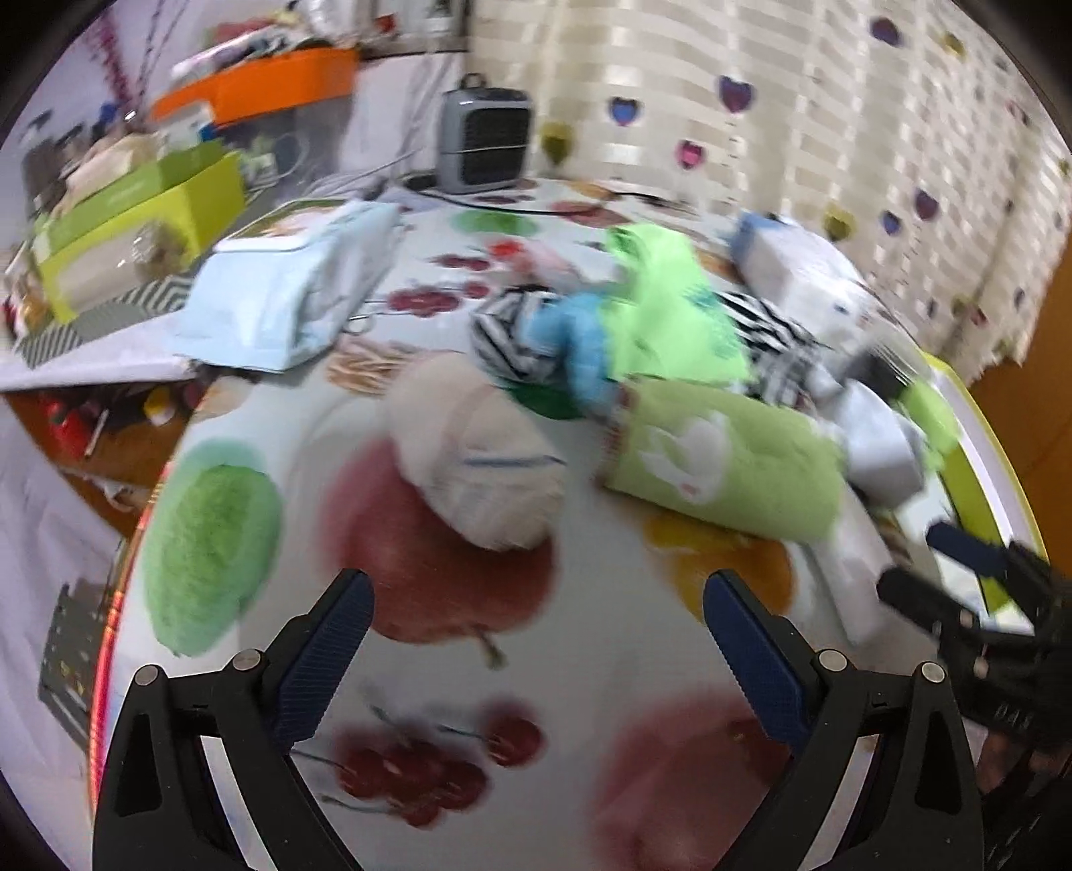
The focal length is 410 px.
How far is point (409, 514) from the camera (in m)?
0.158
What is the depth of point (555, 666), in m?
0.129
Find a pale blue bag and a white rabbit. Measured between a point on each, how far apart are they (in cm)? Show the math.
Pale blue bag: pixel (294, 287), depth ≈ 15.8 cm
White rabbit: pixel (706, 449), depth ≈ 15.5 cm
Difference across the image ≈ 19.6 cm
Depth difference = 15.8 - 15.5 = 0.3 cm
Total distance = √(difference across the image² + depth difference²) = √(19.6² + 0.3²) = 19.6 cm
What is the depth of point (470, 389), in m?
0.141
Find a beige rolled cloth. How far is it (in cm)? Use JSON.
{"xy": [483, 461], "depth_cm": 12.6}
